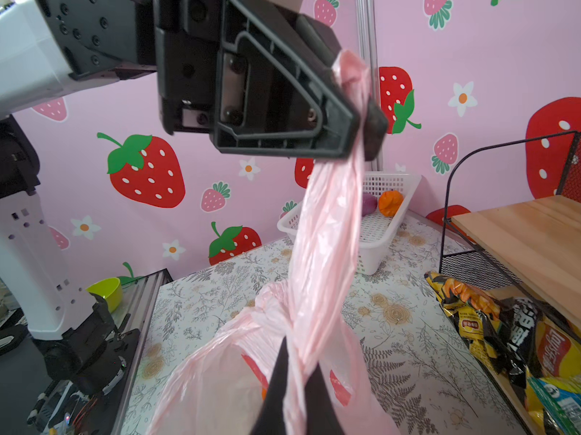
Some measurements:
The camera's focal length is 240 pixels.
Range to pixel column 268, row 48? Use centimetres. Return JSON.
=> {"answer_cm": 9.6}
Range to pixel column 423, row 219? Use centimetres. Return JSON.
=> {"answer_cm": 65.2}
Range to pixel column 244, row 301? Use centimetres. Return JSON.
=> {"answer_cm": 55.0}
